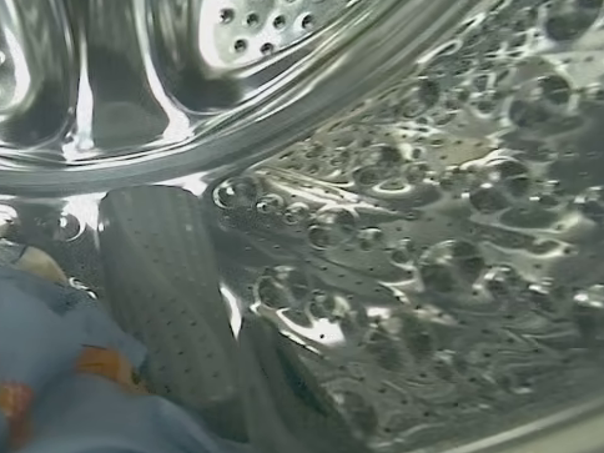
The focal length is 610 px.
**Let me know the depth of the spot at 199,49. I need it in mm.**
316

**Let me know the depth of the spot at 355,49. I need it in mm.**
320

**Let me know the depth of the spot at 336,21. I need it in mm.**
317

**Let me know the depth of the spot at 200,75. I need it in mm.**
324

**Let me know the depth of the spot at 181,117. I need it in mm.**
336

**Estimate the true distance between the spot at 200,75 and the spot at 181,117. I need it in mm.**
26

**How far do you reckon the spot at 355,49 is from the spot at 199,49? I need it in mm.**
76

